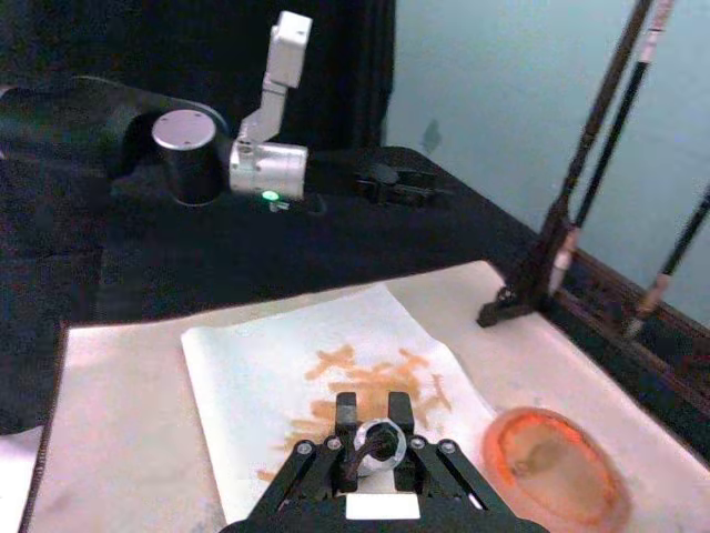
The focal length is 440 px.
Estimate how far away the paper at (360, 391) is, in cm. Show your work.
True size ≈ 22.8 cm
Edge pixels: (203, 428), (461, 368)
Size in pixels = √((461 − 203)² + (428 − 368)²) = 265 px
Depth = focal length × true size / size in pixels = 440 × 22.8 / 265 = 37.9 cm
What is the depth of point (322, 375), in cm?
39.8
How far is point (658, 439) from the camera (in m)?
0.362
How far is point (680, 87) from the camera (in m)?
0.450
